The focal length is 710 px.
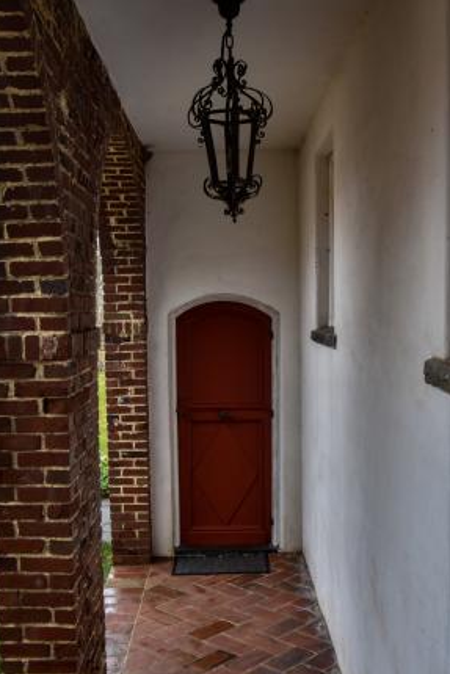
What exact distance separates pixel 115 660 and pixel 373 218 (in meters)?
2.96

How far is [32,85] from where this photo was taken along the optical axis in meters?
2.57

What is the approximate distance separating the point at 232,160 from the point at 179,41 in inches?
27.0

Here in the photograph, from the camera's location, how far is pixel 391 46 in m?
2.79

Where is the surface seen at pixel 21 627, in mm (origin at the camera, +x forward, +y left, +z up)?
(2851, 841, -1199)

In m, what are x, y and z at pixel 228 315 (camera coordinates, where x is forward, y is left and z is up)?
(6.13, -0.03, 0.18)

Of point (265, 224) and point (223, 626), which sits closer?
point (223, 626)

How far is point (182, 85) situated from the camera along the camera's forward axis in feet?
13.8

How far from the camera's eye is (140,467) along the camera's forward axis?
5.84 m

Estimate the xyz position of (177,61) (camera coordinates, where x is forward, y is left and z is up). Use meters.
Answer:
(3.82, 0.25, 1.45)

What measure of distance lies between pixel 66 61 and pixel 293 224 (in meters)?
3.24

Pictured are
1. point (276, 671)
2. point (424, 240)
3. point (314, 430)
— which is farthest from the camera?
point (314, 430)

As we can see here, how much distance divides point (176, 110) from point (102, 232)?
136 cm

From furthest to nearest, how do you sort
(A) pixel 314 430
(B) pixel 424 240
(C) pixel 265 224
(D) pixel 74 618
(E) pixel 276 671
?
(C) pixel 265 224 → (A) pixel 314 430 → (E) pixel 276 671 → (D) pixel 74 618 → (B) pixel 424 240

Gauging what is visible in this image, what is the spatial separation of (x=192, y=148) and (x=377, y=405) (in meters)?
3.48

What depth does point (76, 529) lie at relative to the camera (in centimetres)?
289

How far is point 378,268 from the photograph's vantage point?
117 inches

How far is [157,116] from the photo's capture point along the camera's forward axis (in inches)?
192

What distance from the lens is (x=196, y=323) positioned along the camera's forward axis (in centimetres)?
613

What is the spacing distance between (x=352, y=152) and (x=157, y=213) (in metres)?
2.64

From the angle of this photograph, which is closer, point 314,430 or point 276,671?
point 276,671

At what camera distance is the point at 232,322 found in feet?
20.1

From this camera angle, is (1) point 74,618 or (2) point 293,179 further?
(2) point 293,179
